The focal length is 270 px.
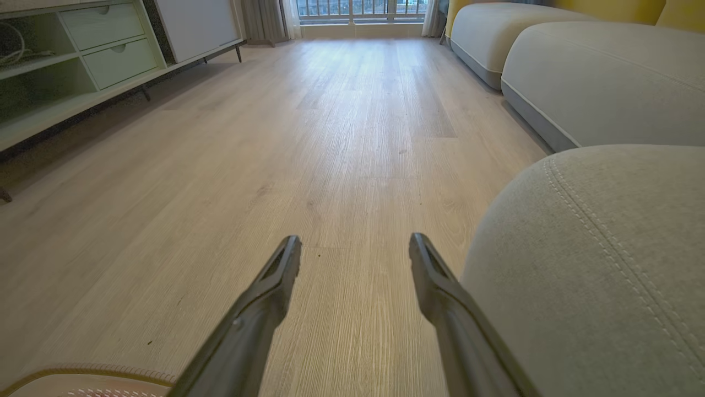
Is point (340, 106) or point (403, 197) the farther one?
point (340, 106)

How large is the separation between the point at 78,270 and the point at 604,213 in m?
0.947

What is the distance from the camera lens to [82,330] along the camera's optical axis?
502mm

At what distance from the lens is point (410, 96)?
4.826ft

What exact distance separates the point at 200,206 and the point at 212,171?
195 mm

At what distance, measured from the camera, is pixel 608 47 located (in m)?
0.701

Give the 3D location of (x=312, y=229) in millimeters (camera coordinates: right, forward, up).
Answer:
(-99, 696, -81)

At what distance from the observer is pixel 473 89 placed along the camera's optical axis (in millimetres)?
1507

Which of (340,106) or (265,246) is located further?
(340,106)

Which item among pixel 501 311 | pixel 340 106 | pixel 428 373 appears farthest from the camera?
pixel 340 106

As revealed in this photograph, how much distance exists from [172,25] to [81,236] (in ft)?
4.300

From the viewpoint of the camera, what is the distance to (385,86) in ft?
5.310

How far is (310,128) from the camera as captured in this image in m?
1.194

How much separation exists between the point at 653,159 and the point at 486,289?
0.191 m

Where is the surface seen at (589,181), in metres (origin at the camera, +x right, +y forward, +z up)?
(0.198, 0.223, 0.013)

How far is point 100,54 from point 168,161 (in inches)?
23.99

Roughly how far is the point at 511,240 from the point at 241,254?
22.31 inches

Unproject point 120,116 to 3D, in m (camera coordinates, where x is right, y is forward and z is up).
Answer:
(-1.234, 1.422, 0.433)

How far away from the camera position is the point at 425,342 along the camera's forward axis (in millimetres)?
463

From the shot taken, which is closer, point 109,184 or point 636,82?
point 636,82

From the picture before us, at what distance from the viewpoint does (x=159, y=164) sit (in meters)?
0.995

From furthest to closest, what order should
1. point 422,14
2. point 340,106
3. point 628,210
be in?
1. point 422,14
2. point 340,106
3. point 628,210

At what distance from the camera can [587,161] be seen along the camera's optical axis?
24.4 cm
